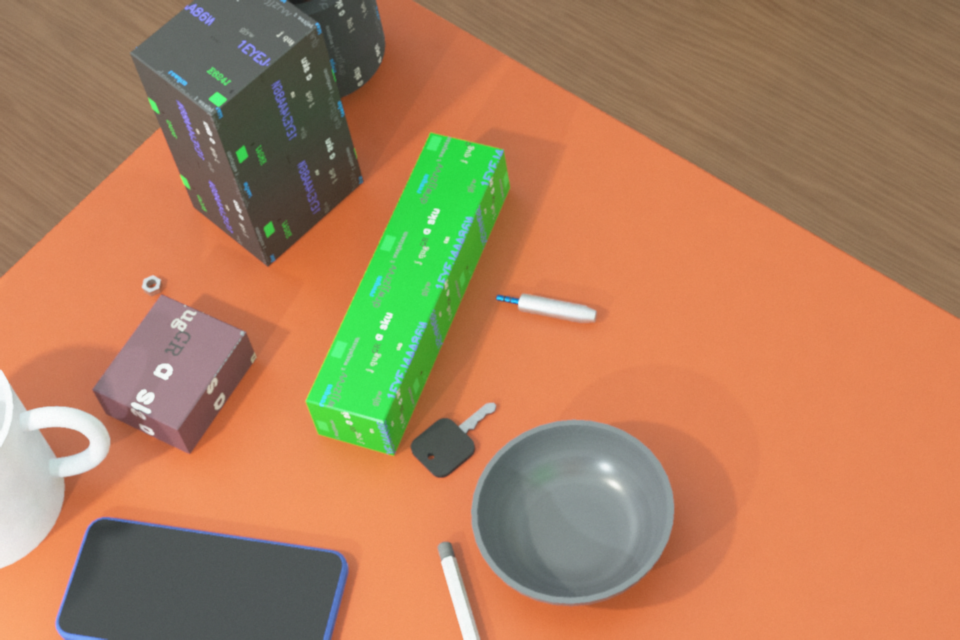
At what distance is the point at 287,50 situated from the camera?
3.263ft

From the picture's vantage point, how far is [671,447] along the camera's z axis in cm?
100.9

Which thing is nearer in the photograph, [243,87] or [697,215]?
[243,87]

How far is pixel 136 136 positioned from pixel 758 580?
142.5cm

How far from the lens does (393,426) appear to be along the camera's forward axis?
101.1 centimetres

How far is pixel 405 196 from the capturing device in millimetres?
1065

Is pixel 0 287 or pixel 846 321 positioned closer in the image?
pixel 846 321

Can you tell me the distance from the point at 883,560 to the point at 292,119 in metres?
0.380

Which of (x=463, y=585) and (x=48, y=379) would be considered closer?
(x=463, y=585)

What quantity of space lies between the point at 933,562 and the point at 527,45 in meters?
1.371

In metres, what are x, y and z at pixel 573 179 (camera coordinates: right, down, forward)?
(0.053, -0.080, 1.105)

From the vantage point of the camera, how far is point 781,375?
1.024 m

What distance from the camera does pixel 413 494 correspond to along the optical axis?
1012 mm

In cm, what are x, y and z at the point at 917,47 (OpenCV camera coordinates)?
(49.0, -30.5, 218.4)

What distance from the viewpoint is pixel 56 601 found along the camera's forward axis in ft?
3.290

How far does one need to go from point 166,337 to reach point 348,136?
5.93 inches

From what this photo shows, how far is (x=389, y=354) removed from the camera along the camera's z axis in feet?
3.325
